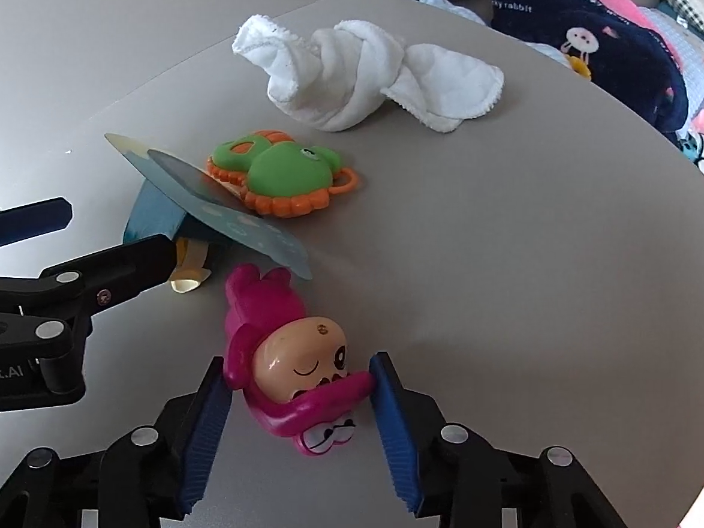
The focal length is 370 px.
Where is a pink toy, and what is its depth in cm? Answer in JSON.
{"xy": [285, 358], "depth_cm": 10.2}
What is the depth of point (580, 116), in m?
0.163
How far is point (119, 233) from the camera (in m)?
0.202
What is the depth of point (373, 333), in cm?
13.6
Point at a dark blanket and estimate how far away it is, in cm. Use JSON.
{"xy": [538, 0], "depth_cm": 28.7}
